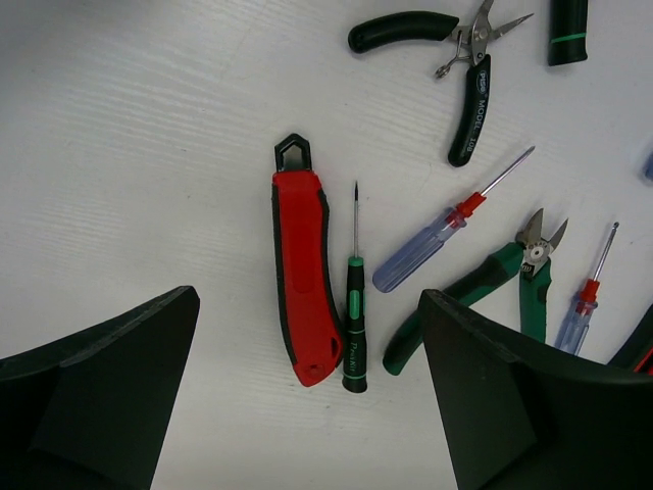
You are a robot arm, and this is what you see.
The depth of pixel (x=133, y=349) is 101 mm.
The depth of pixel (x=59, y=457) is 74 mm.
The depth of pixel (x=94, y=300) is 241 mm.
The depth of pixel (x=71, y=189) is 216 mm.
